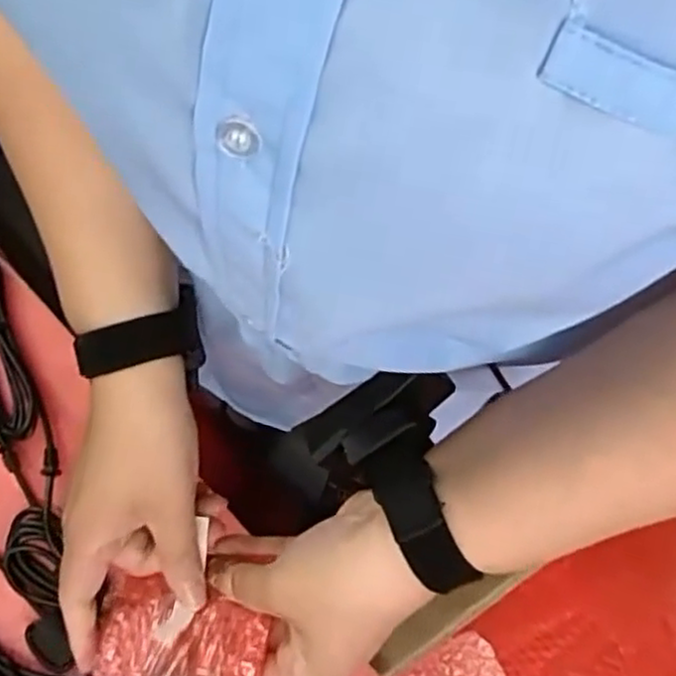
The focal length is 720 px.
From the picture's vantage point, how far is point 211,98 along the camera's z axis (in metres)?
0.180

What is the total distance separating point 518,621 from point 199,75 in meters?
0.599

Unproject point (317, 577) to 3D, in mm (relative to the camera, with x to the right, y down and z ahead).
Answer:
(-10, 103, 309)

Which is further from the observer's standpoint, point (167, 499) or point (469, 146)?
point (167, 499)

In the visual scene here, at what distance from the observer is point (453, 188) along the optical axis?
0.553 feet

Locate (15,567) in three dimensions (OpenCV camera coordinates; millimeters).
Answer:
(-201, 143, 430)

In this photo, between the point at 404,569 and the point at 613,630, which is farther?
the point at 613,630

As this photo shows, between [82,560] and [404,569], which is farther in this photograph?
[82,560]

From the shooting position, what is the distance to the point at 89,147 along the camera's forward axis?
34.0 centimetres

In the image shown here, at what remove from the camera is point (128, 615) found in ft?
1.188

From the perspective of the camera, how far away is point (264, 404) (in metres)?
0.506

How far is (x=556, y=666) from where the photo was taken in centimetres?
63.8

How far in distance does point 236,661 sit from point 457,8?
300mm

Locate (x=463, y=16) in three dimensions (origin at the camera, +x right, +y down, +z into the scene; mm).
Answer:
(25, -65, 149)

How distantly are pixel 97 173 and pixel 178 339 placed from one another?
91 mm

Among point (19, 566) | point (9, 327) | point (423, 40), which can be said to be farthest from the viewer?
point (9, 327)

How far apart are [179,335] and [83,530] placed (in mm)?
107

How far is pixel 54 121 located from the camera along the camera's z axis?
13.21 inches

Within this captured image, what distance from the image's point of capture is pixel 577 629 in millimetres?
649

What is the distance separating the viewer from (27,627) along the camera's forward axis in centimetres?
42.6

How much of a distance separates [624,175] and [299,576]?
0.729ft

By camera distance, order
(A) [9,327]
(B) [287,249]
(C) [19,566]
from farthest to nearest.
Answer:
(A) [9,327]
(C) [19,566]
(B) [287,249]

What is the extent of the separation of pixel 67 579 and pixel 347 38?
299 mm
